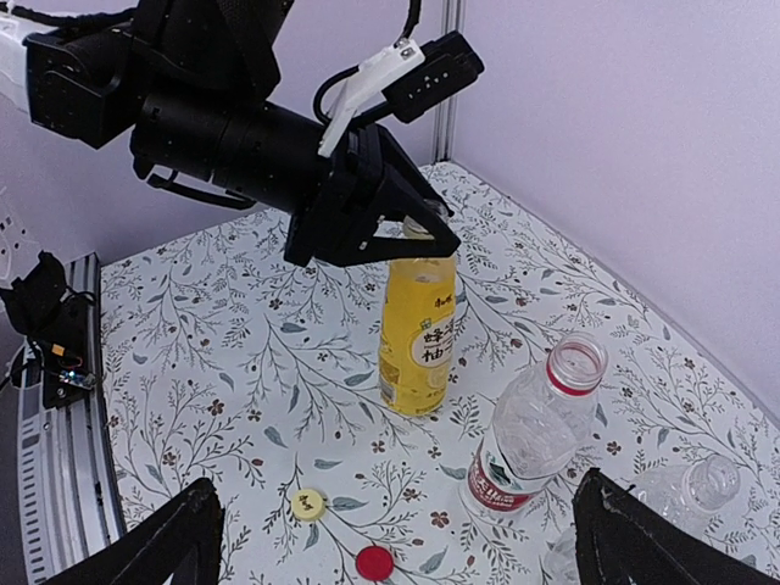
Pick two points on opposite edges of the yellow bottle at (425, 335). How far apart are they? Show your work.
True size ≈ 5.9 cm
Edges: (381, 331), (454, 338)
Size in pixels = √((454 - 381)² + (338 - 331)²) = 73 px
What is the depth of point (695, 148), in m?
0.415
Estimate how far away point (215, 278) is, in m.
0.559
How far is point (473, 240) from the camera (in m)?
0.633
